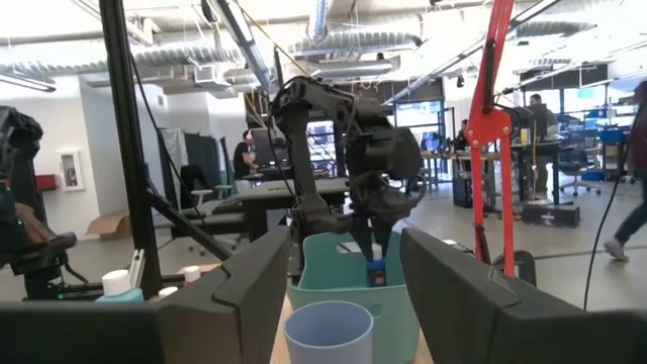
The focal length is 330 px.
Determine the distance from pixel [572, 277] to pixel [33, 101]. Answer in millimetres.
6722
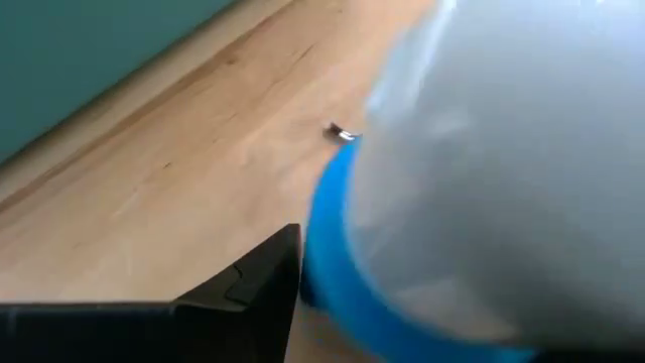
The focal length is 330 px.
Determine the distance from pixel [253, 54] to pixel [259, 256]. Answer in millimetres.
107
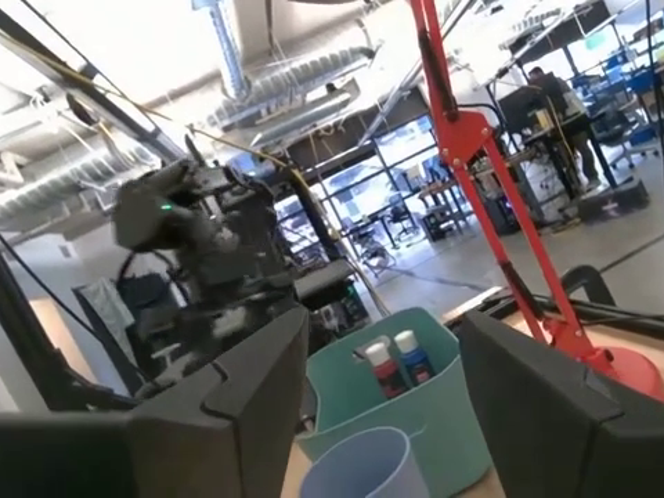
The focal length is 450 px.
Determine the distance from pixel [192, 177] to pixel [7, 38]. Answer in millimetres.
1923
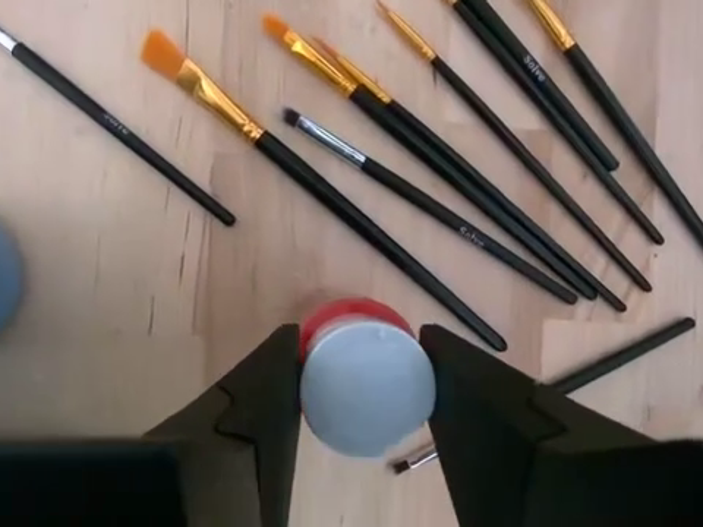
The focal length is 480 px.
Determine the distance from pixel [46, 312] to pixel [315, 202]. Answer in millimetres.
112
